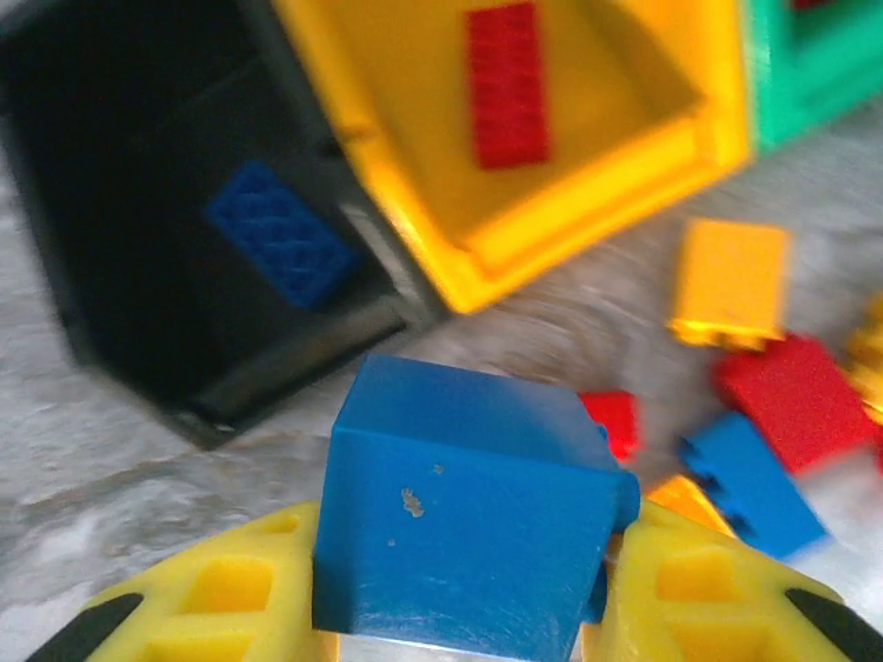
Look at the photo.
Which side of the blue block @ (476, 495), right or left from the camera's view, can a gripper come in from sideways with no risk of bumping the blue lego @ (749, 486)? Answer: Left
Would a depth camera at this viewpoint give the blue lego @ (749, 486) a greater depth reading than the blue block @ (476, 495)? Answer: Yes
Which side of the blue block @ (476, 495) needs a block so the blue lego @ (749, 486) can't slide sideways into it, right or left, from the camera's view? Answer: Right
